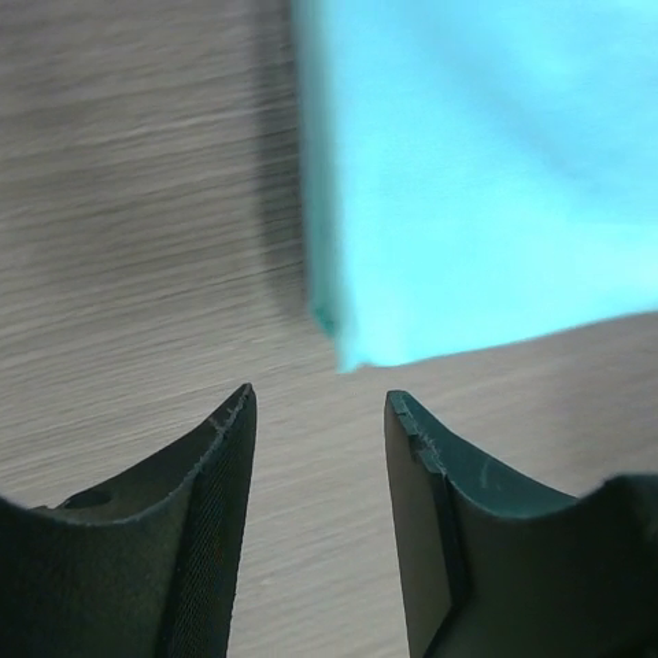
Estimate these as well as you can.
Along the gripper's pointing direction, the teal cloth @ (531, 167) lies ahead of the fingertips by 9.2 cm.
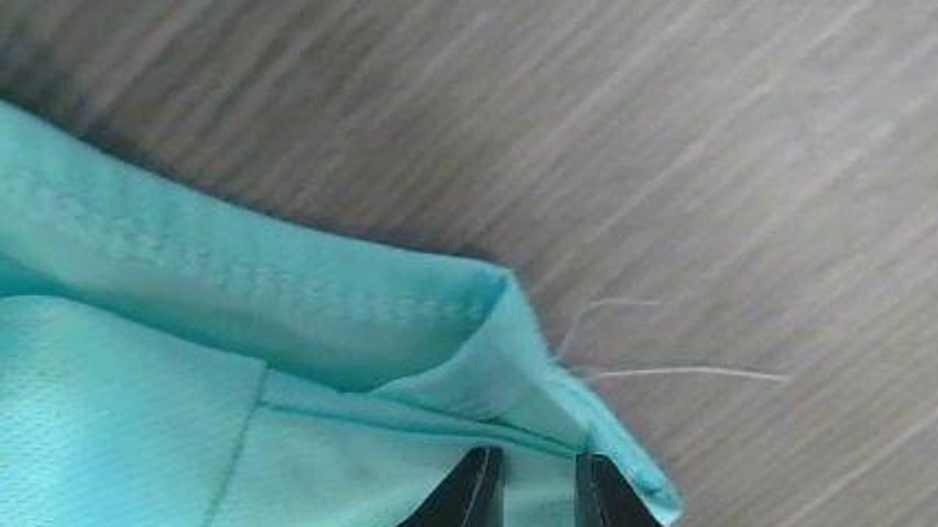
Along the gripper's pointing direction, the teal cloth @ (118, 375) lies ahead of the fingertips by 0.6 cm.
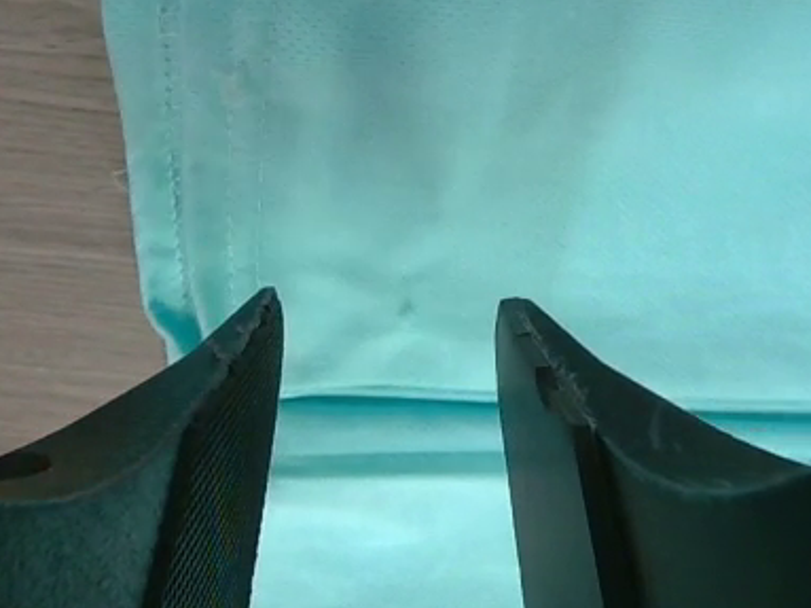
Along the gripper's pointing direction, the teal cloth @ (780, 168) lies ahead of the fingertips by 3.9 cm.
